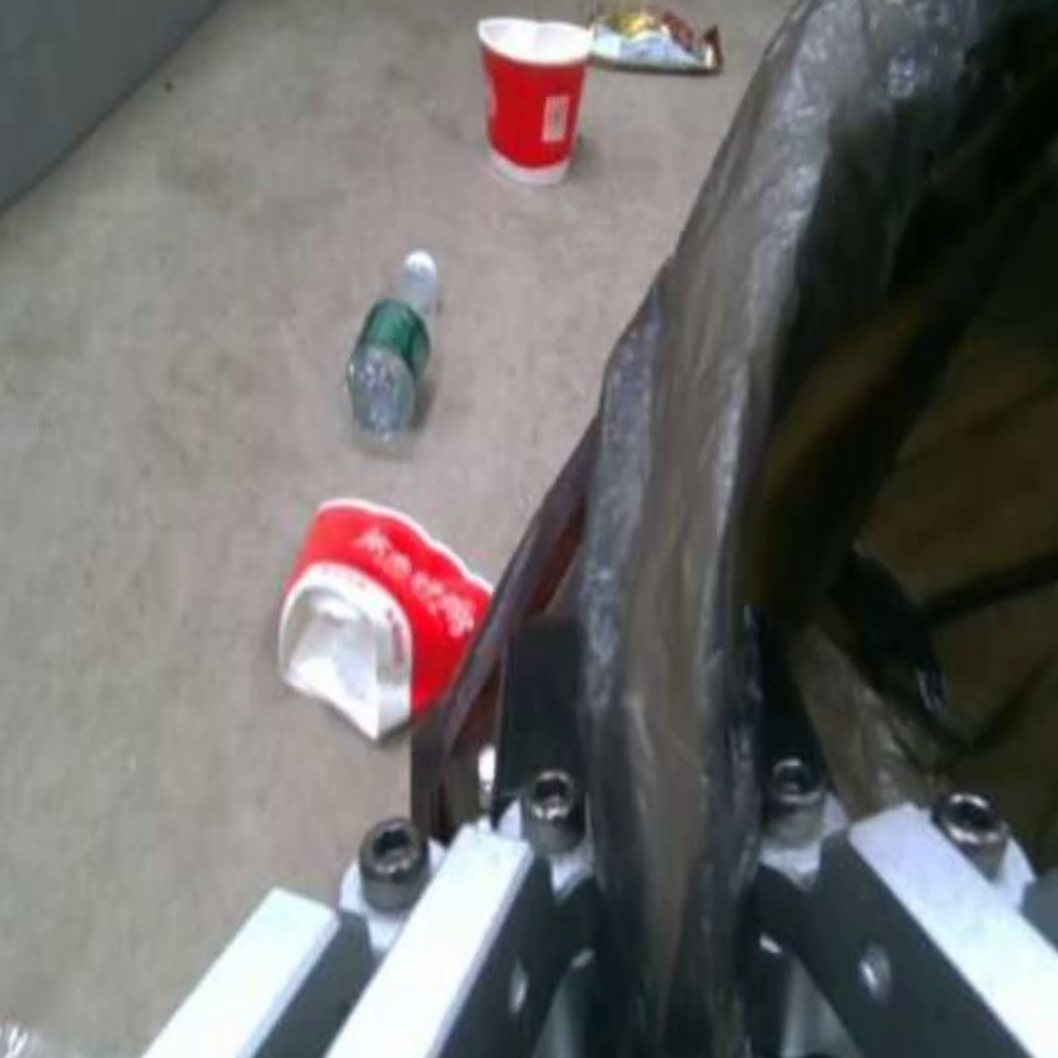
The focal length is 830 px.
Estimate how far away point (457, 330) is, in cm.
78.8
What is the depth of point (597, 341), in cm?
81.0
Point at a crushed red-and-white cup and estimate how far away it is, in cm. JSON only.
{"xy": [381, 617], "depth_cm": 51.3}
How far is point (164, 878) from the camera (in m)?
0.469
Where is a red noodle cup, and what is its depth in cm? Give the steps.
Position in the image: (532, 57)
Endpoints: (487, 101), (579, 101)
Size in pixels = 579 - 487 = 92 px
Real size ~ 10.6 cm
Distance from the camera = focal length * real size / size in pixels = 830 * 10.6 / 92 = 95.6 cm
